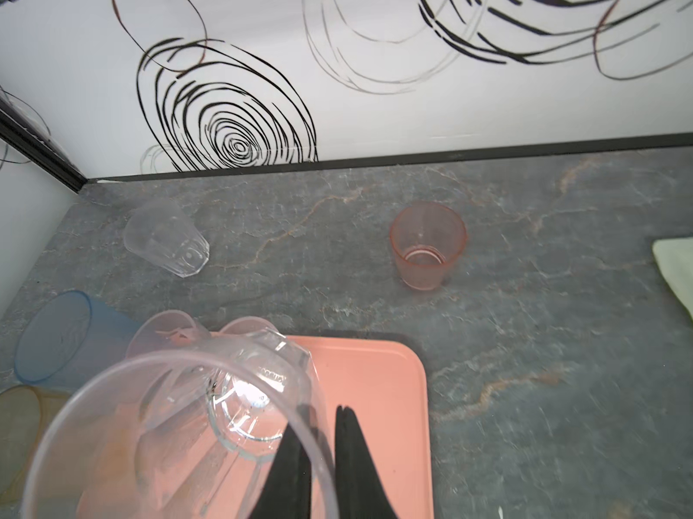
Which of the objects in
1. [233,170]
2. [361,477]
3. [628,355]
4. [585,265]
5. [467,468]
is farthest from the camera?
[233,170]

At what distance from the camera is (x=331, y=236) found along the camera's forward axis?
1.375 ft

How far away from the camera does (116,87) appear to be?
1.476ft

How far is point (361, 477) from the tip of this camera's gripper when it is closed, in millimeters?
32

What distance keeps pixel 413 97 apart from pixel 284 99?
191 millimetres

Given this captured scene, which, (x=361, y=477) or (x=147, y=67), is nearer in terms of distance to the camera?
(x=361, y=477)

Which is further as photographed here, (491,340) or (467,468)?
(491,340)

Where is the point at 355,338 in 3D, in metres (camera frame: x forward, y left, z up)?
(0.349, -0.009, -0.088)

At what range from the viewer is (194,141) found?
20.60 inches

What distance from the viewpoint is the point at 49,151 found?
555 millimetres

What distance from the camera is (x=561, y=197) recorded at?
38.8cm

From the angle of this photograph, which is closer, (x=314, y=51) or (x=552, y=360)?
(x=552, y=360)

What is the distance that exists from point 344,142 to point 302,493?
1.595 feet

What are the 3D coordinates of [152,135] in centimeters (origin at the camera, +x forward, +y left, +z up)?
(52.1, 37.1, 22.2)

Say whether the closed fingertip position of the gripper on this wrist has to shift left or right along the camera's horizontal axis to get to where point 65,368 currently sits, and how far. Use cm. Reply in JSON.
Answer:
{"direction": "left", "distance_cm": 23.7}

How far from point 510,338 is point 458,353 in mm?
55

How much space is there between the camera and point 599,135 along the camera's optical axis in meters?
0.43

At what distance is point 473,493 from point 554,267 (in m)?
0.23

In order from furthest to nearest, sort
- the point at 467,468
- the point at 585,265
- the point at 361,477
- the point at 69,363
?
the point at 585,265 → the point at 467,468 → the point at 69,363 → the point at 361,477

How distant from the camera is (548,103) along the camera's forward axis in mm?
404

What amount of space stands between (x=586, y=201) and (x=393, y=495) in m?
0.38

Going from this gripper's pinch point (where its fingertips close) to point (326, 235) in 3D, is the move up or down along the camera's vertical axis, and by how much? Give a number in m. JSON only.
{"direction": "up", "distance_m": 0.082}

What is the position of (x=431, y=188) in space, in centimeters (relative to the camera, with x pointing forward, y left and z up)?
(42.8, -11.8, 9.5)

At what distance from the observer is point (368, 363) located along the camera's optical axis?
329mm

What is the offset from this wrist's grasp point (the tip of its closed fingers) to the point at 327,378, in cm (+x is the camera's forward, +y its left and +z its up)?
(23.5, 1.3, -7.6)

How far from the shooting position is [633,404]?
28.6 centimetres

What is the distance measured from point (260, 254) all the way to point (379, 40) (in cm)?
30.6
